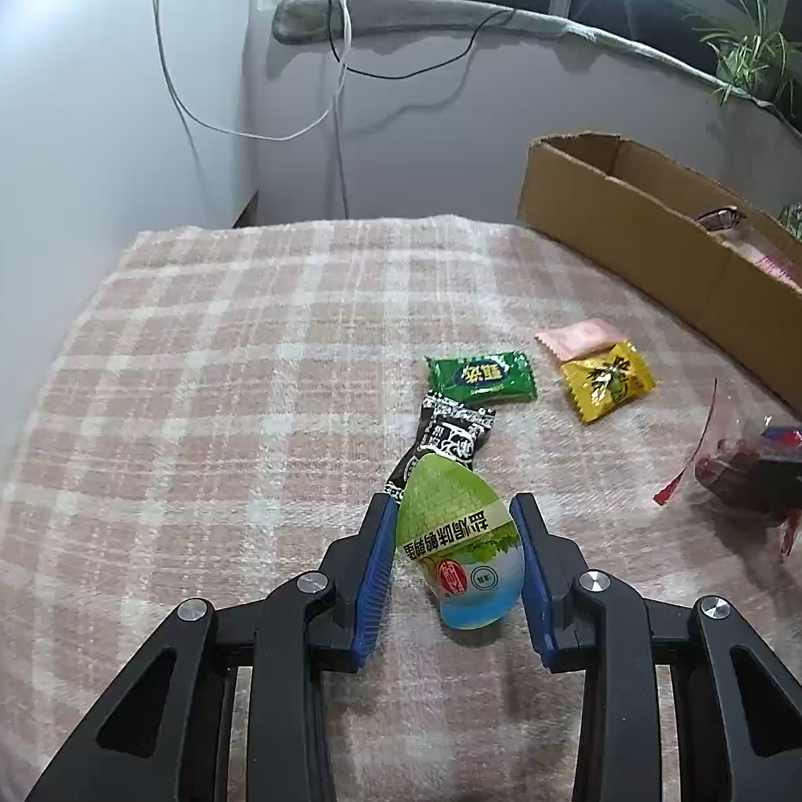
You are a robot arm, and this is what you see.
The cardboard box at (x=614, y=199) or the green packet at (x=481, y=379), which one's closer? the green packet
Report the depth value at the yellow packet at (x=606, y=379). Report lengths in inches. around 6.8 inches
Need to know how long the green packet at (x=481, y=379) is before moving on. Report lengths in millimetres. around 45 millimetres
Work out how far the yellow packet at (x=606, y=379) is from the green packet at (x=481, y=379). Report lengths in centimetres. around 5.7 centimetres
